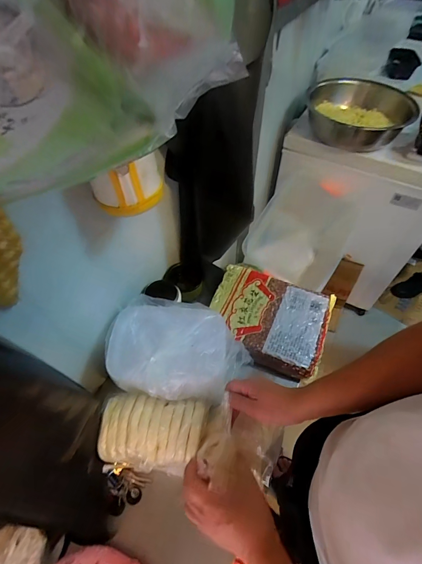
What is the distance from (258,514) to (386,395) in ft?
0.794

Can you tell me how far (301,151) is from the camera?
4.015 ft

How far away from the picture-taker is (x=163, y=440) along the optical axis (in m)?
0.529

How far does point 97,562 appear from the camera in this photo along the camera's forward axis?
1.533 ft

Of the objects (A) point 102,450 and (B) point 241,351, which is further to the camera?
(B) point 241,351

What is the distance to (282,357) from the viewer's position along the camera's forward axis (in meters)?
0.665

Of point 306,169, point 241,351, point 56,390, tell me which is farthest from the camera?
point 306,169

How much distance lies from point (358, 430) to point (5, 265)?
0.467 m

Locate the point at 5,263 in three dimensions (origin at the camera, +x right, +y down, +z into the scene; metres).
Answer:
(-0.238, -0.021, 0.355)

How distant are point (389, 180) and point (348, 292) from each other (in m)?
0.656

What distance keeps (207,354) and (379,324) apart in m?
1.499

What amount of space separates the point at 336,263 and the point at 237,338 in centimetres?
97.8

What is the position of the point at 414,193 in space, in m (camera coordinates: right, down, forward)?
(0.790, -0.342, 1.164)

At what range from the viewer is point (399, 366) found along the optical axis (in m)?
0.424

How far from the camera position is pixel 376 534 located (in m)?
0.281

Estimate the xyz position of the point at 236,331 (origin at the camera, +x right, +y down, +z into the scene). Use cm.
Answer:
(6.2, 11.8, 71.5)

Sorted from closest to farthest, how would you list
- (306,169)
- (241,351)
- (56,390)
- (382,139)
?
1. (56,390)
2. (241,351)
3. (382,139)
4. (306,169)

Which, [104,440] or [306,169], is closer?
[104,440]

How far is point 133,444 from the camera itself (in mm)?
516

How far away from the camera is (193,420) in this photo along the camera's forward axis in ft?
1.818

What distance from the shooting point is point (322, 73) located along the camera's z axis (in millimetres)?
1492

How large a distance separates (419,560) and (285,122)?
4.724 feet
